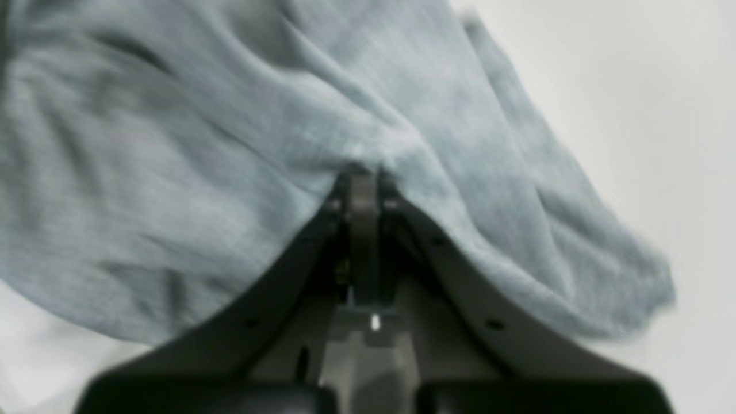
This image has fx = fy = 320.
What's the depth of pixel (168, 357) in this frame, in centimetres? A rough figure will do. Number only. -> 5
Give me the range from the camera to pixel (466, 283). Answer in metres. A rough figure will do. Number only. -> 0.07
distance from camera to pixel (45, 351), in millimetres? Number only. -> 177
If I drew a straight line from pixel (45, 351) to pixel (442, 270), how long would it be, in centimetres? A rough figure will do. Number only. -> 24
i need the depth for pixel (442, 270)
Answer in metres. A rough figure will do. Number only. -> 0.07
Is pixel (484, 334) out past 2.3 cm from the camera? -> Yes
